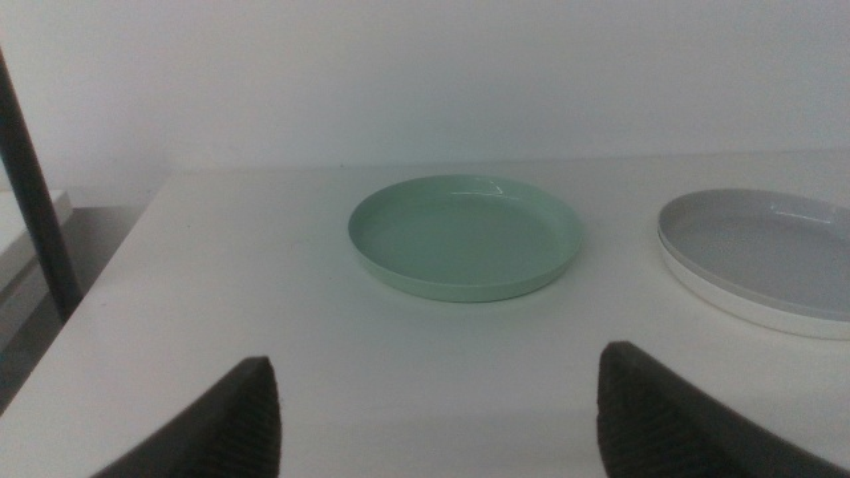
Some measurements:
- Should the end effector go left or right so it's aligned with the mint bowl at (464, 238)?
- right
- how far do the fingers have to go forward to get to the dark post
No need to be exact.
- ~29 cm
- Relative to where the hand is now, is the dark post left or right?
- left
